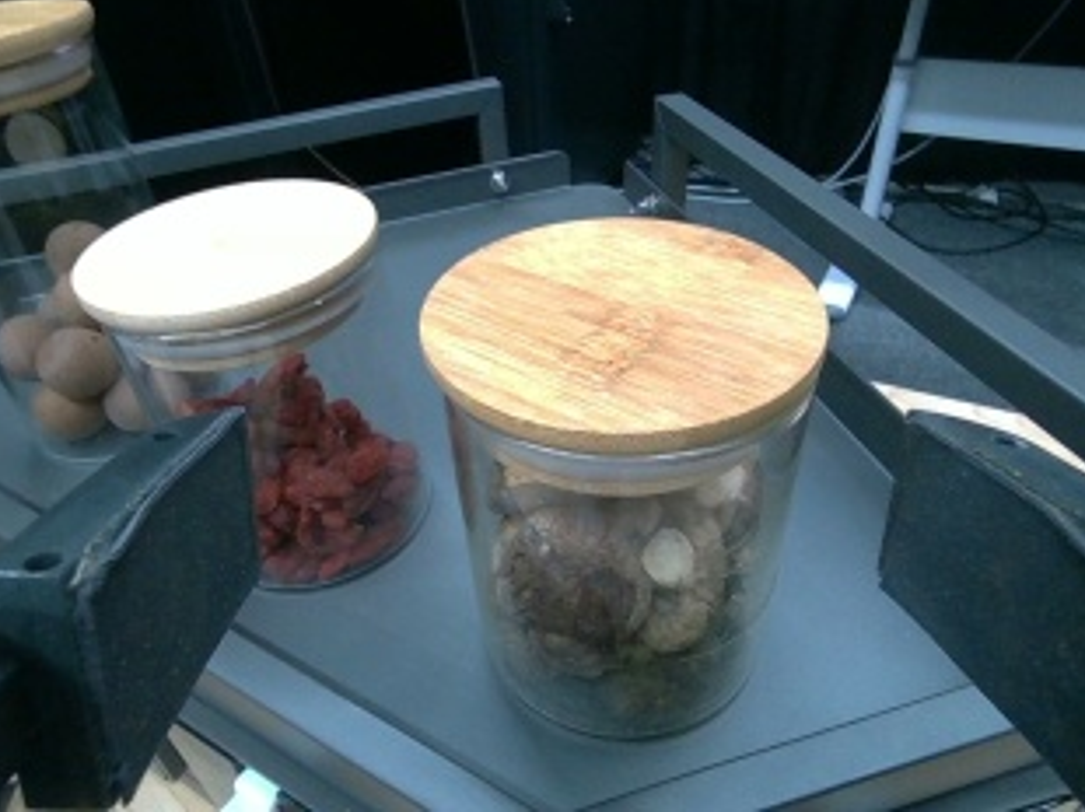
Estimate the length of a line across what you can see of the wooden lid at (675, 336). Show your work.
True size ~ 6.4 cm
Edge pixels: (421, 336), (824, 336)
Apparent size = 824 - 421 = 403 px
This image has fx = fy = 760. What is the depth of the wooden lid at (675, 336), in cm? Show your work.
Depth = focal length * true size / apparent size = 760 * 6.4 / 403 = 12.1 cm
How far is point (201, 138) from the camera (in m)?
0.334
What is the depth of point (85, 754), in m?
0.064
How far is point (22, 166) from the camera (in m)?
0.193
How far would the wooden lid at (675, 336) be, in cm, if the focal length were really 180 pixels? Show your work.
Depth = focal length * true size / apparent size = 180 * 6.4 / 403 = 2.9 cm
